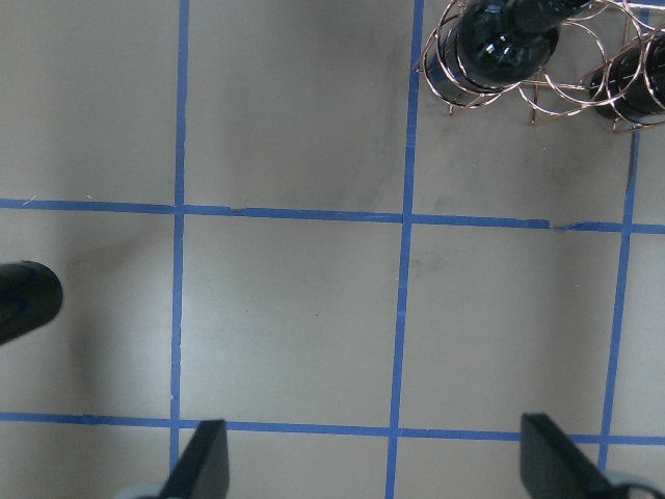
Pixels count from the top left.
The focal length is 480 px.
z offset the spot at column 603, row 120 from the spot at column 209, row 479 = 38.2 centimetres
straight-line distance the spot at column 155, row 172 to the spot at column 197, row 268 = 11.2 centimetres
depth to the spot at column 155, row 172 = 51.1 centimetres
the spot at column 225, row 184 camera range = 51.3 centimetres
